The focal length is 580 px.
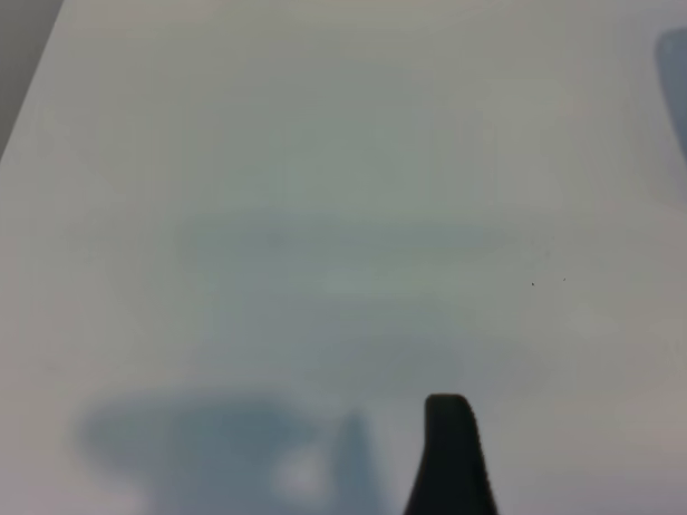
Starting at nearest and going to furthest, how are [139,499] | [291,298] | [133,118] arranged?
[139,499] → [291,298] → [133,118]

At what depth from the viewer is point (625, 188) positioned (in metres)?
0.310

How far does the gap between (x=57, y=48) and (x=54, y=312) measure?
7.63 inches

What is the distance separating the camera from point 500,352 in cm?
26.5

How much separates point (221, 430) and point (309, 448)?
0.127 ft

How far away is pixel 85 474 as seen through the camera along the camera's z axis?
0.242 m

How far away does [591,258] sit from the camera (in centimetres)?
28.9

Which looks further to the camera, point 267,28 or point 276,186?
point 267,28

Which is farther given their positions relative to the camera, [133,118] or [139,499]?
[133,118]

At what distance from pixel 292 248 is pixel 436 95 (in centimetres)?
13.5

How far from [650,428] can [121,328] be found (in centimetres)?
23.9

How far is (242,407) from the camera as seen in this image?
0.254 m

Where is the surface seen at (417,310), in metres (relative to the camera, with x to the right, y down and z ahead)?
(0.035, 0.025, 0.276)

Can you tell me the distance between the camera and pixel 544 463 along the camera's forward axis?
24.1 cm

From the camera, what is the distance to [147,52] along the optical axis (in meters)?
0.370

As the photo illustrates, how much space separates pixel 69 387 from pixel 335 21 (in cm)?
27.4

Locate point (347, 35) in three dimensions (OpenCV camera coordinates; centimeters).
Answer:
(0.3, -14.7, 37.6)

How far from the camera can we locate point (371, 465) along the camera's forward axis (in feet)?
0.792

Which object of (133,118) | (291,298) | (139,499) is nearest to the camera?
(139,499)

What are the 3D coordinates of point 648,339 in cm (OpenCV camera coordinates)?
(14.0, 3.8, 26.7)

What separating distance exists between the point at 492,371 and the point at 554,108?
171 millimetres

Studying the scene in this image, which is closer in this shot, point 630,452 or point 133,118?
point 630,452

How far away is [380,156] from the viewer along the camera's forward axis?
32.4 cm
